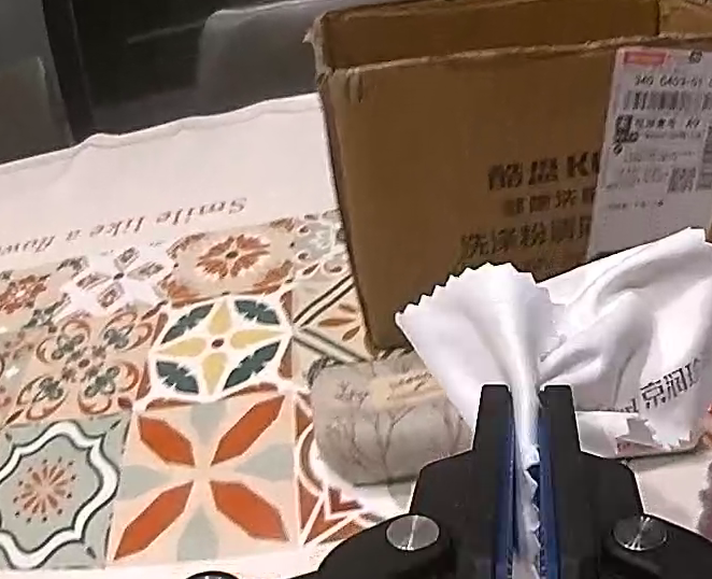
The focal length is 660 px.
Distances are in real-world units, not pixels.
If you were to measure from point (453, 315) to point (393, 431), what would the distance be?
0.125 meters

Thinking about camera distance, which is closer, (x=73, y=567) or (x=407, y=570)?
(x=407, y=570)

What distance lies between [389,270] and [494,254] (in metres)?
0.051

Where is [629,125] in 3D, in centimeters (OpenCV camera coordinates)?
(12.5, -7.6, 28.0)

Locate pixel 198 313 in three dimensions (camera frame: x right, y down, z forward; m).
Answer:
(-0.100, 0.016, 0.408)

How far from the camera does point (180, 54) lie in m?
3.214

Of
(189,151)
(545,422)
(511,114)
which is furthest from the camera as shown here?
(189,151)

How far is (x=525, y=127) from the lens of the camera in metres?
0.278

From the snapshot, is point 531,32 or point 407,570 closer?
point 407,570

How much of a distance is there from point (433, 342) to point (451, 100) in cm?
15.5

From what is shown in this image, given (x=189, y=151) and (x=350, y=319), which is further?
(x=189, y=151)

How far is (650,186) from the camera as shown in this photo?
11.79 inches

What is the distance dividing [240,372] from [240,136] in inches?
14.66

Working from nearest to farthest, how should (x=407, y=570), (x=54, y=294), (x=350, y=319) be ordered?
(x=407, y=570), (x=350, y=319), (x=54, y=294)

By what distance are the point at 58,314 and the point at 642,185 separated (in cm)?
38.4

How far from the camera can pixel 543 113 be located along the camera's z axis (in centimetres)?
27.4

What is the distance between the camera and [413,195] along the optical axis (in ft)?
0.963

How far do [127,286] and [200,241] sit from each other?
0.068 meters

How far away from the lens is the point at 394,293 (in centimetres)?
32.5

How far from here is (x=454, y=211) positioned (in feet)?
0.983

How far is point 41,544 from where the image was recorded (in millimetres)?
272

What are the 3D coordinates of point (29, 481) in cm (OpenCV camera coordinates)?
(-17.5, 9.9, 30.7)

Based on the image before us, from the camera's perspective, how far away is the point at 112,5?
312.2 centimetres
